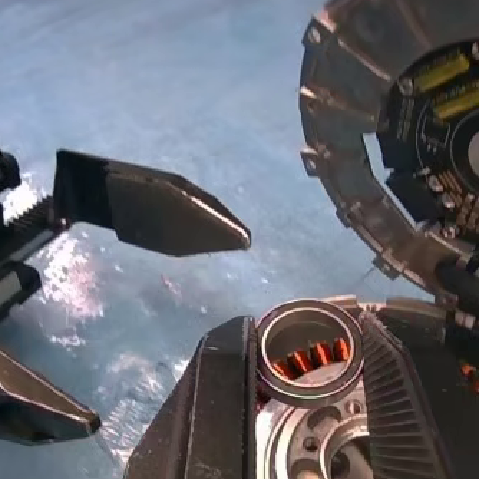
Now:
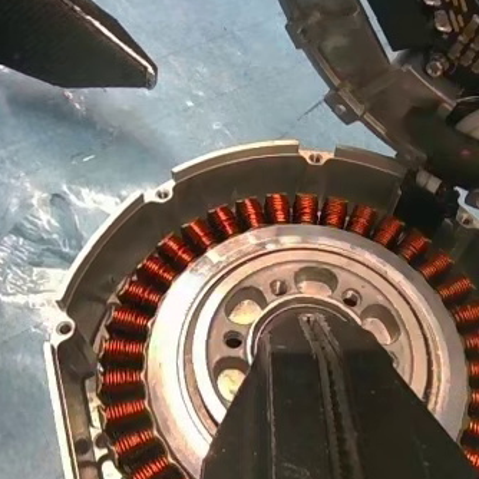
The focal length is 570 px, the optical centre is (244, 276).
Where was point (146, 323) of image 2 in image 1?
hidden
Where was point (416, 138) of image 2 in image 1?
[447, 284]
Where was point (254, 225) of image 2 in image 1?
[325, 363]
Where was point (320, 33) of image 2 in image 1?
[362, 216]
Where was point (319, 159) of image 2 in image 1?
[374, 309]
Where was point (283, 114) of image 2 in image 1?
[343, 281]
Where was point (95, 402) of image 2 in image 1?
out of view
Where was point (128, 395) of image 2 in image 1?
out of view
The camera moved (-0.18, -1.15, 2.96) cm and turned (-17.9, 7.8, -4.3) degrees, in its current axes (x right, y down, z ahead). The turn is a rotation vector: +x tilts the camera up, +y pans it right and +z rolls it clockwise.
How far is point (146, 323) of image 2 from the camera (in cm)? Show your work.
Same point in image 1: hidden, so can't triangulate
Depth ≈ 10.9 cm
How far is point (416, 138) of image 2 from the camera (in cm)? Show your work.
Same point in image 1: (447, 284)
Lens distortion: small
Corrected for the turn = (447, 284) rotated by (17.9, -7.8, 4.3) degrees = (375, 117)
Shift in x = 375 − 416 = -41 px
Pixels from centre = 375 − 244 = 131 px
Depth = (focal length × move right − pixels from centre × move ahead) ÷ shift = (570 × (-0.18) − 131 × 2.96) ÷ (-41) = (-102.6 − 387.76) ÷ (-41) = -490.36 ÷ (-41) = 12.0 cm
